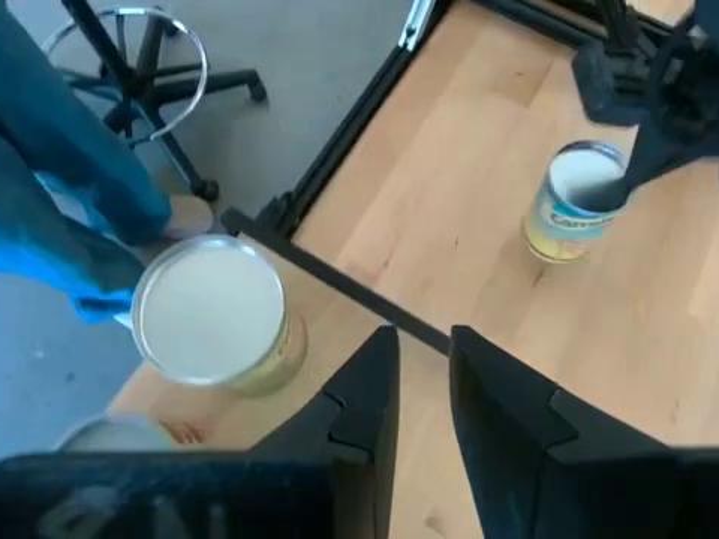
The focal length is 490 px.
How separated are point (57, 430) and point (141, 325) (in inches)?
49.69

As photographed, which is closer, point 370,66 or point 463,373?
point 463,373

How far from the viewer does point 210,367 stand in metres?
0.217

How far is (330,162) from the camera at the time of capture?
52.4 centimetres

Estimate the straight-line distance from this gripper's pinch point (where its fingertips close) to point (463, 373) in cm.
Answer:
1.9

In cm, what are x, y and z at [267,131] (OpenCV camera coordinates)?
(-27.9, -42.3, 149.9)

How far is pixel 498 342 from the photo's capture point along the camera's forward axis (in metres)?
0.459

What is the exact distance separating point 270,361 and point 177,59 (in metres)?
1.561

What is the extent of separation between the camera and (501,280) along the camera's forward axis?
0.478m

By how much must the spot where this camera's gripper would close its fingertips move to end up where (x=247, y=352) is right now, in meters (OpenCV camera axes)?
(-0.065, 0.019, 0.110)

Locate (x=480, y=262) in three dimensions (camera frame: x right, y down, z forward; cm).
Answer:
(12.2, -0.7, 48.5)

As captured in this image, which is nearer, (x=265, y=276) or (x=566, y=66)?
(x=265, y=276)

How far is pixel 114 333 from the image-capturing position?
1297 millimetres

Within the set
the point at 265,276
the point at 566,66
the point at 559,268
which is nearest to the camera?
the point at 265,276

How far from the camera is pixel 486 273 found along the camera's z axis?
1.578 ft

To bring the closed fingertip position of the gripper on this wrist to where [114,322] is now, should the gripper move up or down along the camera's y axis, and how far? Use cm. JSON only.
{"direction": "down", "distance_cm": 12.1}

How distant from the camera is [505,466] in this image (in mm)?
71

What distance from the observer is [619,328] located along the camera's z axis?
1.505 ft

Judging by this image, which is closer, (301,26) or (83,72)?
(83,72)

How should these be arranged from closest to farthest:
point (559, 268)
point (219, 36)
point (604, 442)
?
point (604, 442)
point (559, 268)
point (219, 36)

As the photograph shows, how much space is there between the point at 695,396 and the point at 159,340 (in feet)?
1.527

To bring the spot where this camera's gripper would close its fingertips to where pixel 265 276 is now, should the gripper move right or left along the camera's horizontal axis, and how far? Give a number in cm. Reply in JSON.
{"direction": "left", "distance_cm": 6.0}

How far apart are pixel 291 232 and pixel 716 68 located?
0.370m

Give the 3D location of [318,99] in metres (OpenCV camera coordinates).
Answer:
(-0.127, -0.532, 1.529)

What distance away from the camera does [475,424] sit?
0.277 ft

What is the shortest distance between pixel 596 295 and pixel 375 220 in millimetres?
234

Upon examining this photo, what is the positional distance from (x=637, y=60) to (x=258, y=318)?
0.262 m
